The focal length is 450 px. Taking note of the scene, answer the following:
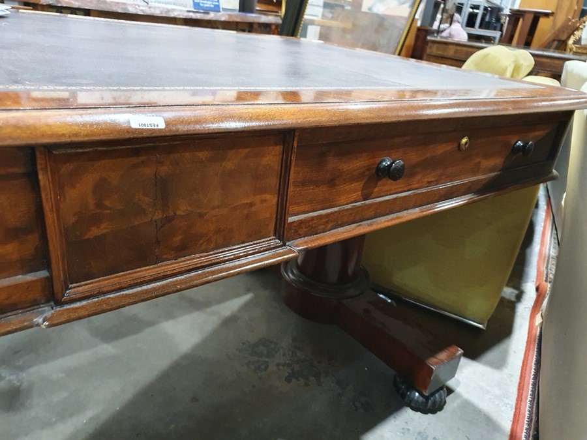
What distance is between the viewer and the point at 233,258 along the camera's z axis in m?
0.50

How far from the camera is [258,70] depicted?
0.65m

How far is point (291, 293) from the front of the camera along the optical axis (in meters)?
1.28

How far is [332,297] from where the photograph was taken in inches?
46.8

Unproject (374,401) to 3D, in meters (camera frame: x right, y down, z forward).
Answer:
(0.18, 0.41, 1.02)

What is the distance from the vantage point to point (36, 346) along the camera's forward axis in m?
1.08

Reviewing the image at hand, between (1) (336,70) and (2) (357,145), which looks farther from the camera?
(1) (336,70)

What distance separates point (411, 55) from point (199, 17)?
2266mm

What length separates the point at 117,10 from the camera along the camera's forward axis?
1442mm

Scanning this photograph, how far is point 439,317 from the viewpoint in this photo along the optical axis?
1.32 meters

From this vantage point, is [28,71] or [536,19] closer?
[28,71]

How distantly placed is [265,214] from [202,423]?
601mm

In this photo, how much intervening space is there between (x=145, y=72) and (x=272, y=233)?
9.3 inches

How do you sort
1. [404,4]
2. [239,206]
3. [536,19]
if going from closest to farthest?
[239,206] < [404,4] < [536,19]

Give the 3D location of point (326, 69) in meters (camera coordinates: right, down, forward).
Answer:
(0.06, -0.26, 0.76)

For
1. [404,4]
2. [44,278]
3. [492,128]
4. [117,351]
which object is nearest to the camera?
[44,278]

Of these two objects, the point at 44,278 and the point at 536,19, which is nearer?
the point at 44,278

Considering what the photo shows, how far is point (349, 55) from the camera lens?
3.55 ft

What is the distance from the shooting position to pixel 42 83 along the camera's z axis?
0.40m

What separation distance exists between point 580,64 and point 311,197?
1.44m

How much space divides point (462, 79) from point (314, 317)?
723 mm

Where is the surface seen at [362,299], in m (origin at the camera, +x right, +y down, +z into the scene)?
(0.18, 0.21, 1.19)

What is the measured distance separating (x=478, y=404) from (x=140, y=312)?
89 centimetres
